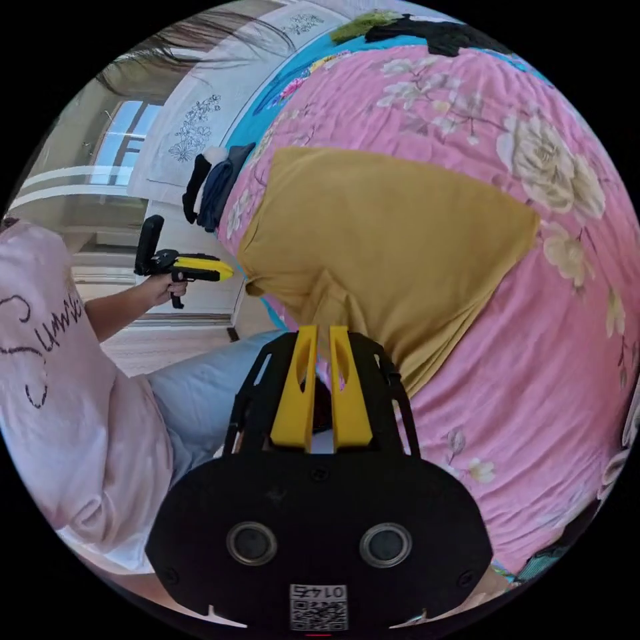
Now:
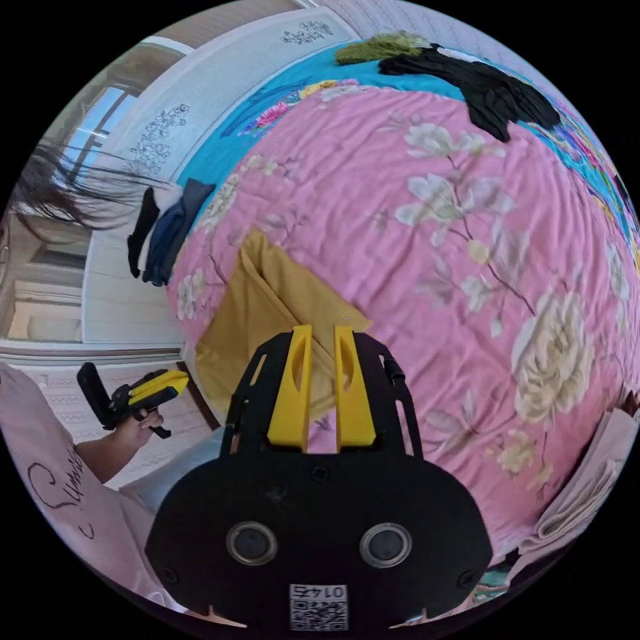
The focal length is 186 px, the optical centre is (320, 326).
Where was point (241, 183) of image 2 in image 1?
[275, 131]
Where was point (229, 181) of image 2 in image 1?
[266, 135]
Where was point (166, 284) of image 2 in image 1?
[217, 225]
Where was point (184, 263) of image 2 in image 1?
[233, 196]
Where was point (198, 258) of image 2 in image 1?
[245, 185]
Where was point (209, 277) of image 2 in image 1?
[253, 189]
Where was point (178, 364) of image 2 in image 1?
[230, 327]
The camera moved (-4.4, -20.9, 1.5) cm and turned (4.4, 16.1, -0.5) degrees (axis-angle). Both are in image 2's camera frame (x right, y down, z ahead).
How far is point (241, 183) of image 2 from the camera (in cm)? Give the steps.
Match in image 1: (275, 131)
Lens distortion: too large to triangulate
Estimated depth ≈ 31.9 cm
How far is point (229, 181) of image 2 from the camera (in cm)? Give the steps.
Match in image 1: (266, 135)
Lens distortion: too large to triangulate
Estimated depth ≈ 34.4 cm
